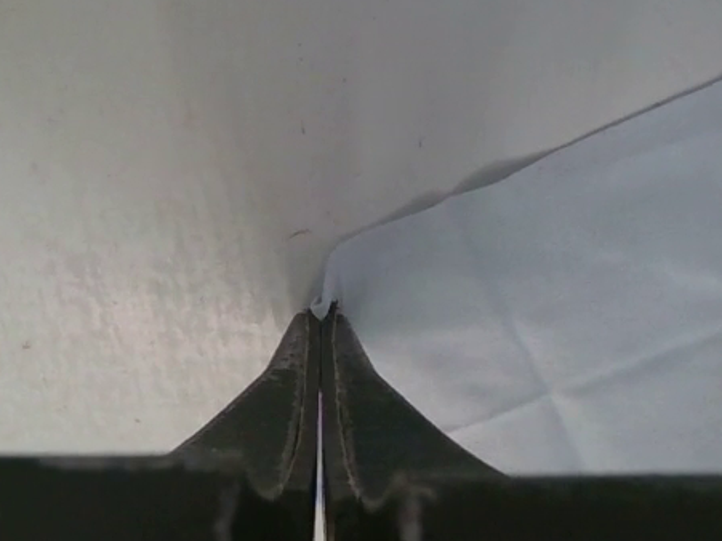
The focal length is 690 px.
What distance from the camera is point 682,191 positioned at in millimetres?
136

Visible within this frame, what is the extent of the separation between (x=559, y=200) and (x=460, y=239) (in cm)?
2.1

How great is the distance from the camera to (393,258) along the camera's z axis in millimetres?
144

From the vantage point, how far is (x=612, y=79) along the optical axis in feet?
0.416

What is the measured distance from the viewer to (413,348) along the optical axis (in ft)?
0.505

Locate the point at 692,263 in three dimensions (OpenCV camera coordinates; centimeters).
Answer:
(6.7, -0.2, 14.3)

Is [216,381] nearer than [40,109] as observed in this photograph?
No

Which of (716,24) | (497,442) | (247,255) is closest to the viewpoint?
(716,24)

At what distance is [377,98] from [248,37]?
0.085ft

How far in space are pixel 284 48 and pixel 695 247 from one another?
9.1 centimetres

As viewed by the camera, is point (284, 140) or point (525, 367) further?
point (525, 367)

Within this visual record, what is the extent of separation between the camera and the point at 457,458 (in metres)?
0.077

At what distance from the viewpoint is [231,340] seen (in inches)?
6.08

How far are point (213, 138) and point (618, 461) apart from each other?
0.119m

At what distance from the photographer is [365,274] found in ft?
0.478

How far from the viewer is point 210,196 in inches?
5.45

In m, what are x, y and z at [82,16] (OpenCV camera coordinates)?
(-0.051, -0.047, 0.122)

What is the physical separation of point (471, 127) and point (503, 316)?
4.2cm

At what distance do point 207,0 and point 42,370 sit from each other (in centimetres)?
9.4

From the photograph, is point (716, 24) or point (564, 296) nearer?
point (716, 24)

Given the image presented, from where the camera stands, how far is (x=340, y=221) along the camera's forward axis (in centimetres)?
14.1

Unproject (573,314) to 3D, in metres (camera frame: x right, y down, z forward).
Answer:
(0.045, 0.009, 0.149)

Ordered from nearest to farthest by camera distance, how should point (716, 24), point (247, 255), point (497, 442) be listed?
point (716, 24) → point (247, 255) → point (497, 442)
